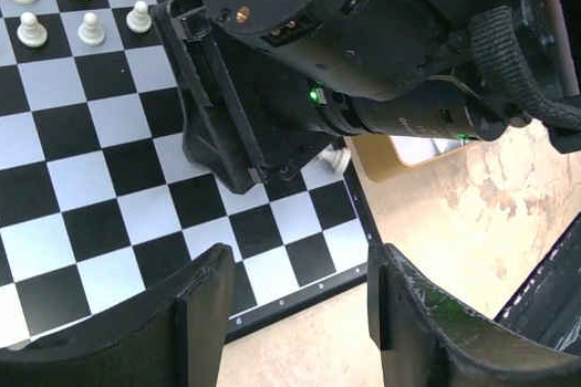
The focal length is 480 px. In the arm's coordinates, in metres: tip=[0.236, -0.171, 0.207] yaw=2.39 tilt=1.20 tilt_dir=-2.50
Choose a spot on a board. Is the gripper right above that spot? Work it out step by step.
Board: at (49, 204)
Spot straight below the gripper: (204, 296)
Error right in the image ~ -0.095 m
Error up in the image ~ 0.049 m
Image right, in the arm's axes = (cos(yaw), sin(yaw)) = (cos(2.39), sin(2.39)) = (-0.731, 0.683)
Image up, in the arm's axes = (-sin(yaw), cos(yaw)) = (-0.683, -0.731)
Move = error right * image right + error up * image up = -0.095 * (-0.731, 0.683) + 0.049 * (-0.683, -0.731) = (0.036, -0.101) m
Target = tip + move = (0.236, -0.171) + (0.036, -0.101) = (0.272, -0.272) m
Distance to move = sqrt(0.036**2 + (-0.101)**2) = 0.107 m
Lined up (within 0.02 m)? 0.107 >= 0.02, so no
